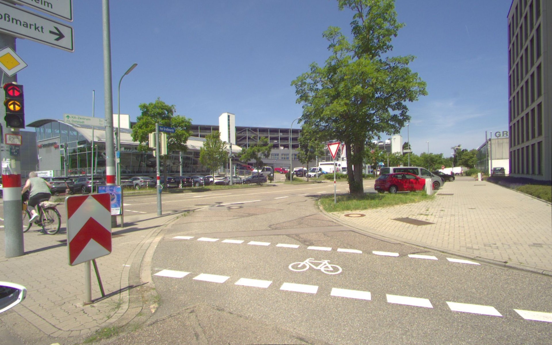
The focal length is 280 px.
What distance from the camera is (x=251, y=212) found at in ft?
39.3

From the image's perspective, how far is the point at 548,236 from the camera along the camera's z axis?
263 inches

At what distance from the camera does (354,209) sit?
12.0 metres

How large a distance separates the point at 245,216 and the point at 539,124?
32112 millimetres

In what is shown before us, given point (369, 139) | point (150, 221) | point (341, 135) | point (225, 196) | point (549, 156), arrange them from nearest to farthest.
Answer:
point (150, 221), point (369, 139), point (341, 135), point (225, 196), point (549, 156)

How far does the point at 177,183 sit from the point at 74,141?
938 inches

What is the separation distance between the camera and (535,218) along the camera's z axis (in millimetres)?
8748

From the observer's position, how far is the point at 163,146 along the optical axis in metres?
11.3

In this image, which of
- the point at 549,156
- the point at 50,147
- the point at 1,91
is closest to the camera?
the point at 1,91

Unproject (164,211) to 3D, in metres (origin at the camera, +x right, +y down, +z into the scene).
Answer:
(-4.97, 1.43, 12.58)

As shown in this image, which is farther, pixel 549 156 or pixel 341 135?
pixel 549 156

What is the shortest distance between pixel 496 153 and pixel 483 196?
53.9 meters

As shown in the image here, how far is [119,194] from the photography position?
338 inches

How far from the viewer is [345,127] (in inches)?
625

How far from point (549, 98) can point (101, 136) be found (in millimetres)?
52211

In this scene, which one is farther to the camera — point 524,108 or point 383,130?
point 524,108

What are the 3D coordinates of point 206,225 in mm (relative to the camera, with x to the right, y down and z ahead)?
(-2195, 1441, 8884)

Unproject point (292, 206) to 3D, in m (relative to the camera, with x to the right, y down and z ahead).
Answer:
(0.82, 1.38, 14.03)

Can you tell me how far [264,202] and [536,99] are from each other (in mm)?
30010

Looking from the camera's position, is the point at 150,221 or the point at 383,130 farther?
the point at 383,130

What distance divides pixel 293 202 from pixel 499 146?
6050cm

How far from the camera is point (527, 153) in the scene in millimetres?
31962

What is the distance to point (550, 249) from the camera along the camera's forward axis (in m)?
5.79
